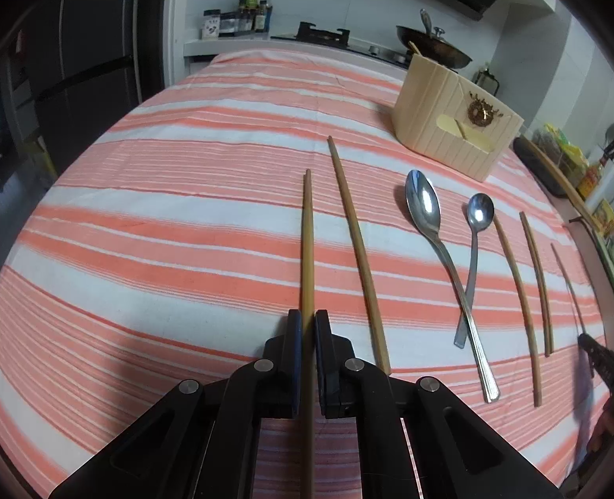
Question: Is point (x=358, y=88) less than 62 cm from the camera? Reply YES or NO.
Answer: YES

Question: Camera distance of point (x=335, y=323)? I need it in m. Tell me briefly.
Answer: Seen from the camera, point (x=335, y=323) lies at a depth of 0.130 m.

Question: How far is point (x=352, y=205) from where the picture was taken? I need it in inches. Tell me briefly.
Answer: Seen from the camera, point (x=352, y=205) lies at a depth of 7.4 in.

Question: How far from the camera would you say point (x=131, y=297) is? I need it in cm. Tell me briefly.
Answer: Point (x=131, y=297) is at a depth of 11.4 cm.

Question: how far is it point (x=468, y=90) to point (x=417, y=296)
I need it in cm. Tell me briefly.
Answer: The straight-line distance between point (x=468, y=90) and point (x=417, y=296) is 25.2 cm.

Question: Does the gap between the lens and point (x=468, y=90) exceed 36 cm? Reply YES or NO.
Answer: NO

